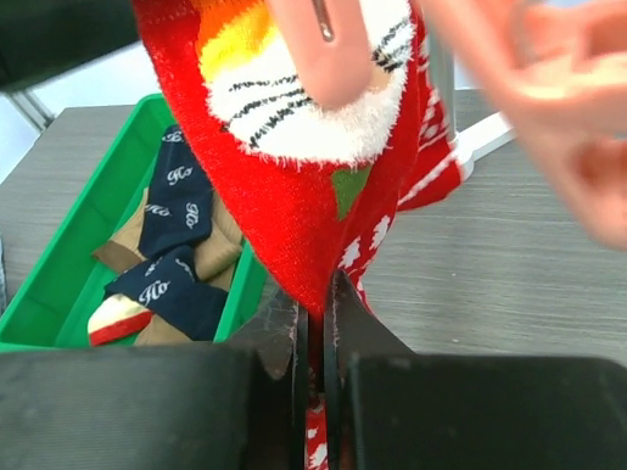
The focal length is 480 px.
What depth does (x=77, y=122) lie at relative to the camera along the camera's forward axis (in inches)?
30.61

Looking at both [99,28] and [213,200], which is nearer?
[99,28]

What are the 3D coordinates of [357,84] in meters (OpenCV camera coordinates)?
(0.009, -0.030, 0.093)

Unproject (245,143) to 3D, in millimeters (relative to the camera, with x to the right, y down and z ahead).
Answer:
(-13, -18, 95)

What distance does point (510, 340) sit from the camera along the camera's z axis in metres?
0.381

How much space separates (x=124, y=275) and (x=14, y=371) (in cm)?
48.9

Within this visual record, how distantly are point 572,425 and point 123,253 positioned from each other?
0.566 m

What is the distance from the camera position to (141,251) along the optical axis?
19.80 inches

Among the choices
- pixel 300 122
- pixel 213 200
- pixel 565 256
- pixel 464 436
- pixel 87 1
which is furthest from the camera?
pixel 213 200

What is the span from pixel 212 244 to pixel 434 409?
0.476 metres

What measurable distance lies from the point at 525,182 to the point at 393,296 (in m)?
0.181

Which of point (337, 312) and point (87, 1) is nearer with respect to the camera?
point (337, 312)

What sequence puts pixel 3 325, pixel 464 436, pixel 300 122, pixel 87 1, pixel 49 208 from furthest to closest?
pixel 49 208
pixel 3 325
pixel 87 1
pixel 300 122
pixel 464 436

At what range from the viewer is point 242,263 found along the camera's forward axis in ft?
1.392

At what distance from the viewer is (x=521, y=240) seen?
1.417ft

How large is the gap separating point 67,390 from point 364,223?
10.7cm

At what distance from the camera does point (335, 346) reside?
0.088m

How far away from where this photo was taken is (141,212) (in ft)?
1.895

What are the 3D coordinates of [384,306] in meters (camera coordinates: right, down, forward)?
(0.064, 0.064, 0.431)

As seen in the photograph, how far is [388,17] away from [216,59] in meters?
0.039

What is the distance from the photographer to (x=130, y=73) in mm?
717

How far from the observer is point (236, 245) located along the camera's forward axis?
1.631ft
